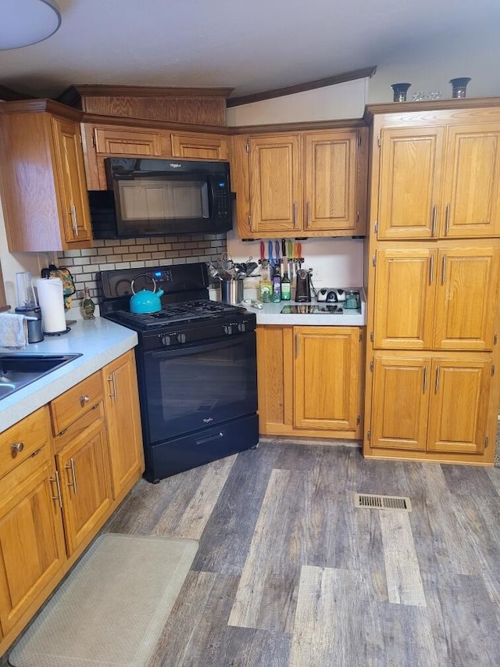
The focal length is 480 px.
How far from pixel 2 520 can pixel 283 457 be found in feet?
6.22

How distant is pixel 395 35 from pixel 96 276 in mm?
2194

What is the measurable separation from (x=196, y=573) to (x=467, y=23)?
2.91 m

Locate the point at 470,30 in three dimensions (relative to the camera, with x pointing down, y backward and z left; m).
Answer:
(-1.56, -2.47, -1.13)

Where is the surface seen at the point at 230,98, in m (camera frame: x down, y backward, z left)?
(-1.66, -3.39, 0.13)

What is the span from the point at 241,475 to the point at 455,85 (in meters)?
2.56

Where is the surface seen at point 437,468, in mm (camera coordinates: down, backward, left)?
(839, -2980, -1166)

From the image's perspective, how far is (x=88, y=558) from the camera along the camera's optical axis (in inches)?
88.6

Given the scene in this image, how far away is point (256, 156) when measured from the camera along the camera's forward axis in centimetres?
324

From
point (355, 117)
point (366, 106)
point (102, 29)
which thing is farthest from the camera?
point (355, 117)

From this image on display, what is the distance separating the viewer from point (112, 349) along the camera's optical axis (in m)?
2.39

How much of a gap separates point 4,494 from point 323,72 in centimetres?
291

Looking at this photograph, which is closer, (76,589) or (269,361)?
(76,589)

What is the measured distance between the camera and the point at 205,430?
3.01 m

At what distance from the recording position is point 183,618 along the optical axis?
1.90 m

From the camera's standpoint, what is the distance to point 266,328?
3189 millimetres

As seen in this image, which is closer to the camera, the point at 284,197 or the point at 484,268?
the point at 484,268

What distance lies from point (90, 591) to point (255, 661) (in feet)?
2.56

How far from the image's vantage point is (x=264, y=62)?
270 cm

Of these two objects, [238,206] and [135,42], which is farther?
[238,206]

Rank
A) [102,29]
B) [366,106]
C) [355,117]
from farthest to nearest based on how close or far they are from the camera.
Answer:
1. [355,117]
2. [366,106]
3. [102,29]

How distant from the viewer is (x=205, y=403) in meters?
2.98

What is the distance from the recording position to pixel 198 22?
208cm
